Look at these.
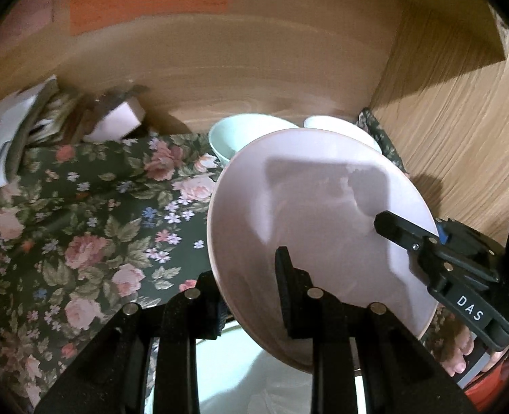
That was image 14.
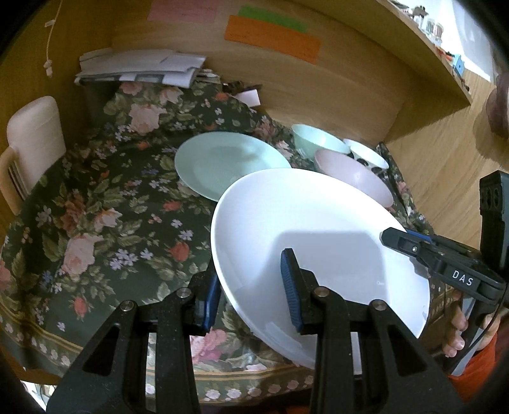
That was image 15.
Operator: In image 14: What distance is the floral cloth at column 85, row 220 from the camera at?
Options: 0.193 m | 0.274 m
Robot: 0.193 m
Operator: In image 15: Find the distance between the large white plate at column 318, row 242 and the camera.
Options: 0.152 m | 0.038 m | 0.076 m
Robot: 0.152 m
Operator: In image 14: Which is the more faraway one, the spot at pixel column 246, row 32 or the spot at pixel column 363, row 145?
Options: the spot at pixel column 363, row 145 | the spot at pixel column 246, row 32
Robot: the spot at pixel column 246, row 32
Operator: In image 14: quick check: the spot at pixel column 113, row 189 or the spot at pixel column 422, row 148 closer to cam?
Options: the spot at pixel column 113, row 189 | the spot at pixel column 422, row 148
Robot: the spot at pixel column 113, row 189
